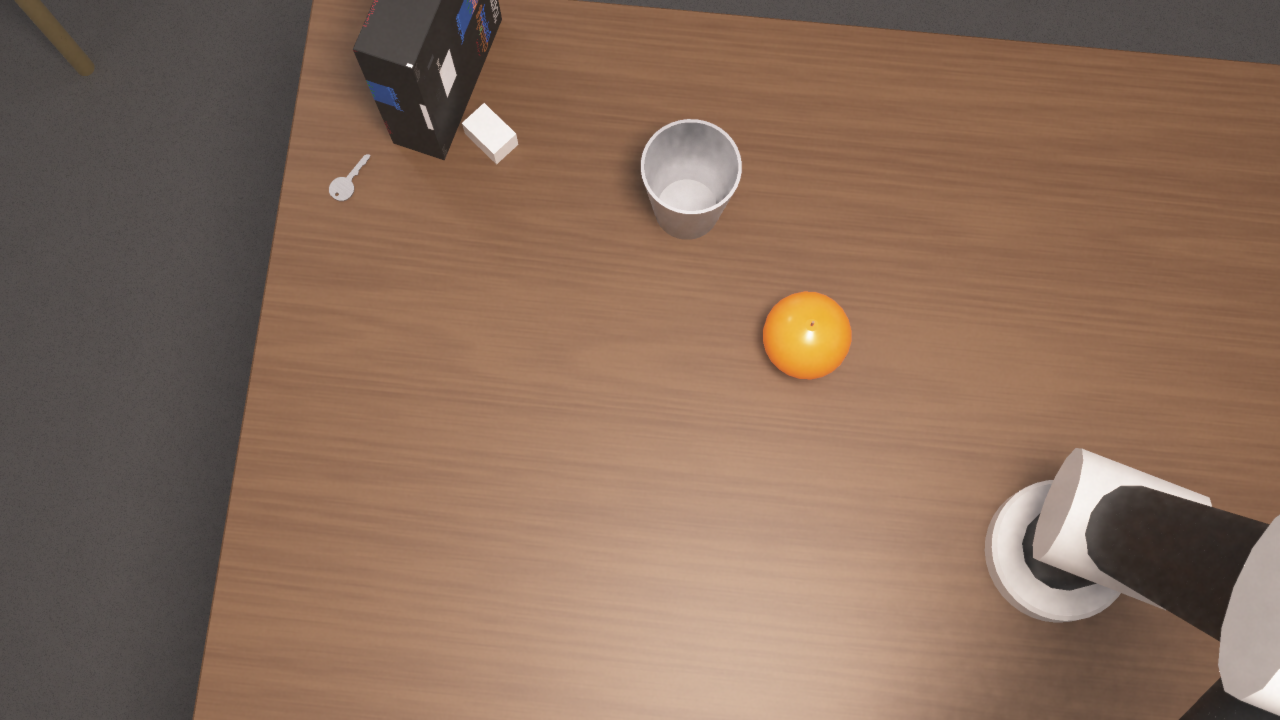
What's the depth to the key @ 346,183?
4.6ft
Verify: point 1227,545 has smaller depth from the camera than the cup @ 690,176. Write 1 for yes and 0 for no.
1
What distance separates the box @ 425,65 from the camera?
4.1ft
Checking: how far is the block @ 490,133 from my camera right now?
4.6ft
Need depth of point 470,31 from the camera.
4.4ft
